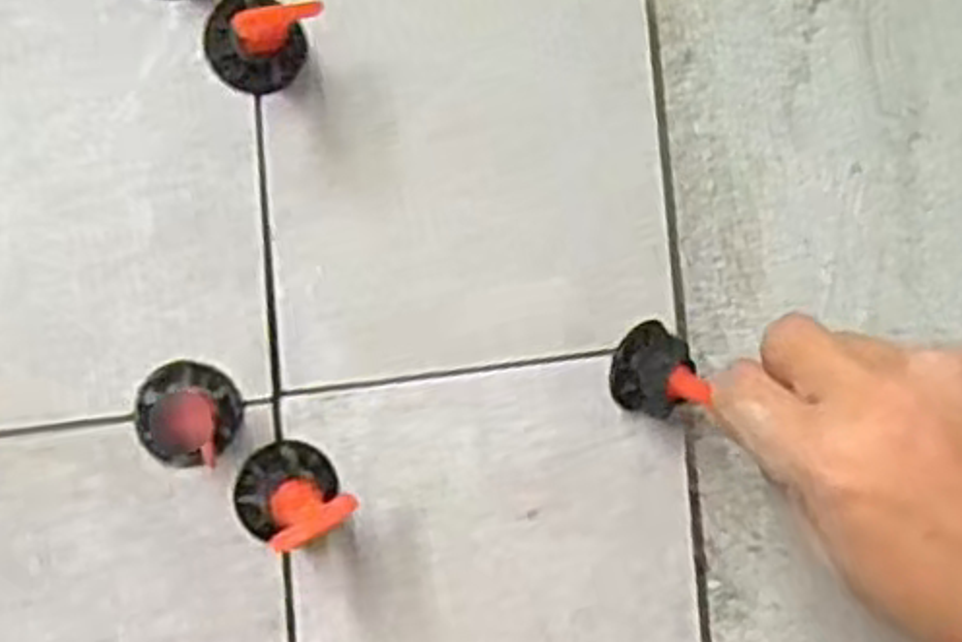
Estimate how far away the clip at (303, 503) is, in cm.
37.8
